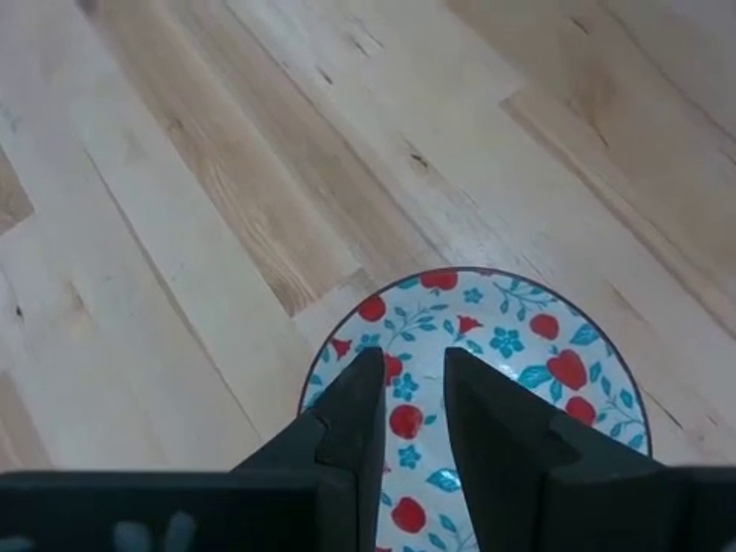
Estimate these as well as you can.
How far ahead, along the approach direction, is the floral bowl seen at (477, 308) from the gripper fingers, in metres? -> Approximately 0.086 m
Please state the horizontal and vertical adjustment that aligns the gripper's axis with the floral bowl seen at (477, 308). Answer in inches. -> Right 1.3 in and down 1.0 in
